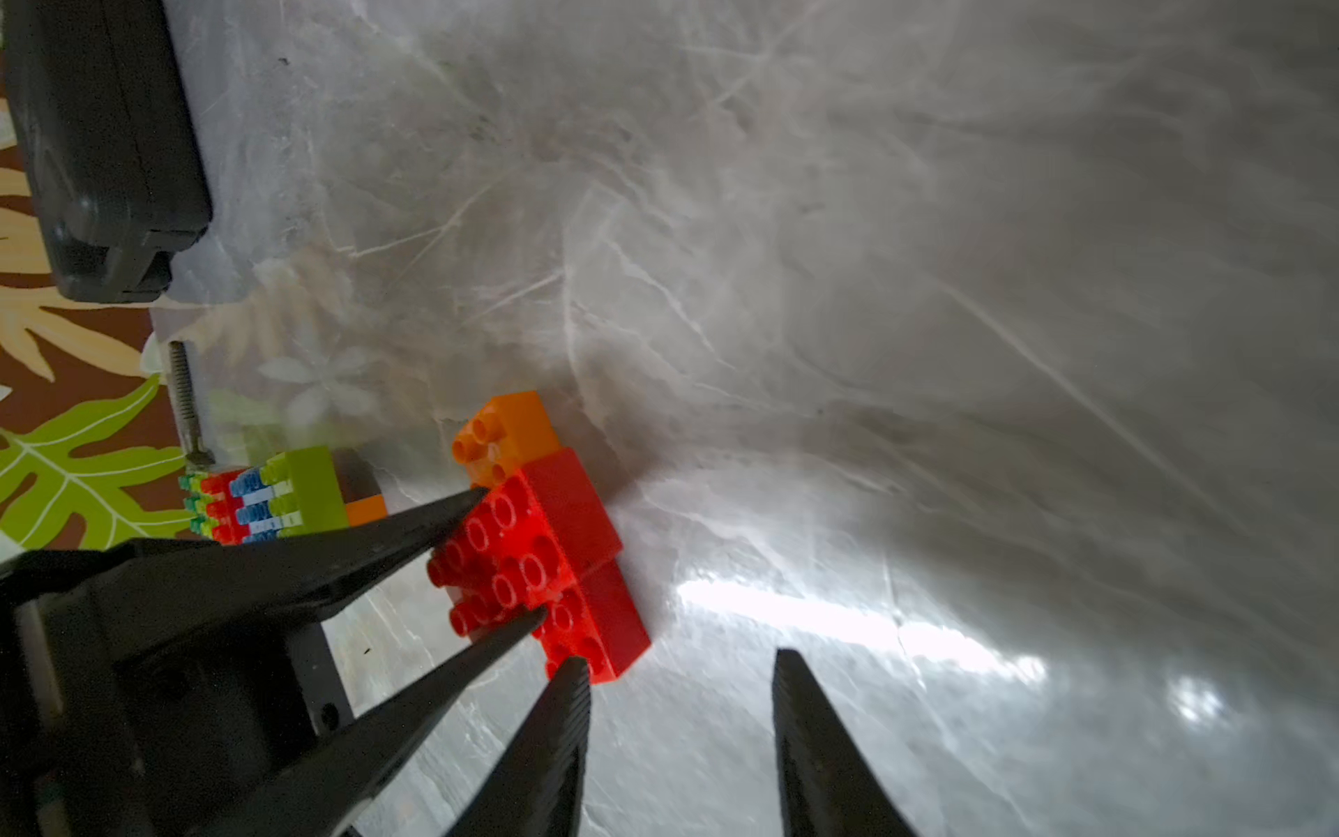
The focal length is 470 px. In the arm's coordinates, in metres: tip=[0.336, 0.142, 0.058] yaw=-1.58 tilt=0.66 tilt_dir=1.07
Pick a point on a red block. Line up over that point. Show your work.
Red block: pixel (593, 626)
Spot straight below the gripper: (767, 579)
Error right in the picture ≈ -0.047 m
Error up in the picture ≈ -0.019 m
Picture right, in the arm's axes = (cos(yaw), sin(yaw)) = (cos(-1.58), sin(-1.58)) = (-0.009, -1.000)
Picture up, in the arm's axes = (-sin(yaw), cos(yaw)) = (1.000, -0.009)
Move = error right * picture right + error up * picture up = -0.047 * (-0.009, -1.000) + (-0.019) * (1.000, -0.009) = (-0.019, 0.047) m
Target = tip + move = (0.336, 0.142) + (-0.019, 0.047) = (0.317, 0.189) m
Length of the move = sqrt((-0.019)^2 + 0.047^2) = 0.051 m
Lined up already (within 0.02 m)? 0.051 >= 0.02, so no
